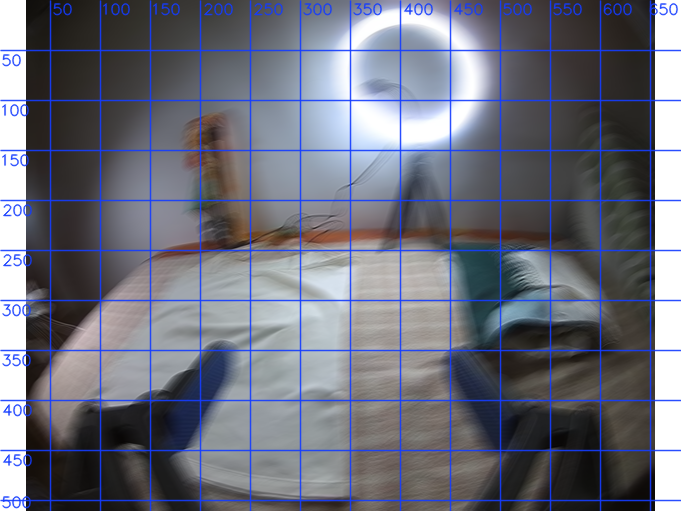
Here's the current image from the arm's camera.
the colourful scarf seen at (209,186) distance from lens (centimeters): 53.3
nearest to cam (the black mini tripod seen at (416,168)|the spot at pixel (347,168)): black mini tripod seen at (416,168)
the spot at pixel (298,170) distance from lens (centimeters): 57.7
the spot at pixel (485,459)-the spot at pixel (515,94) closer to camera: spot at pixel (485,459)
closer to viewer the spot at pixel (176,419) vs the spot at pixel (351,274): spot at pixel (176,419)
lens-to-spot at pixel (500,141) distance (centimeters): 49.1
